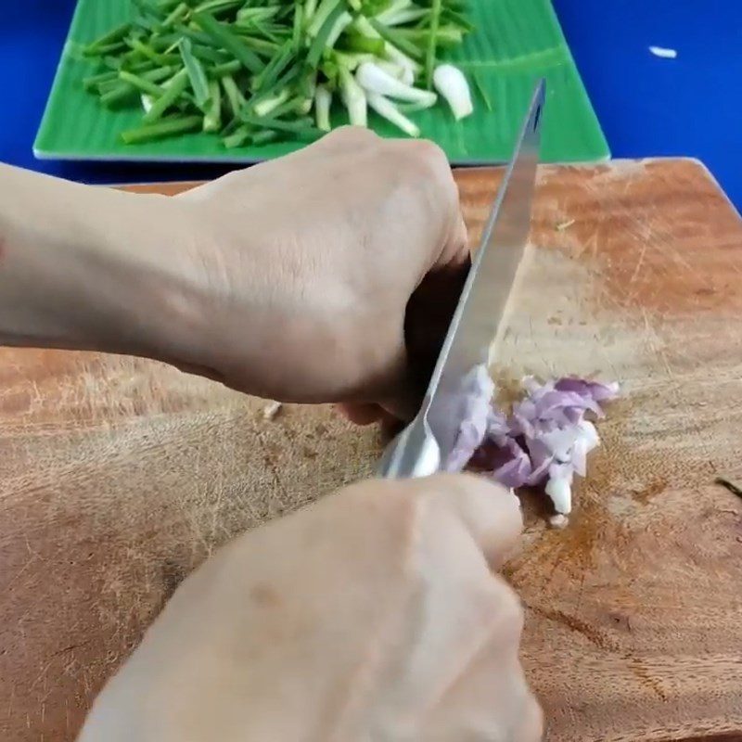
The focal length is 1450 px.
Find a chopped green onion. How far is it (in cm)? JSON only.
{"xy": [161, 129], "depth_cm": 82.0}
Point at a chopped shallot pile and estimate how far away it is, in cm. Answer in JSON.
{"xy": [531, 432], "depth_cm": 61.5}
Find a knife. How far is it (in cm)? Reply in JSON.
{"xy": [474, 311], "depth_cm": 58.9}
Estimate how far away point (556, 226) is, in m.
0.712
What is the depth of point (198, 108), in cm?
84.4
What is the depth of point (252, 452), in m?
0.619
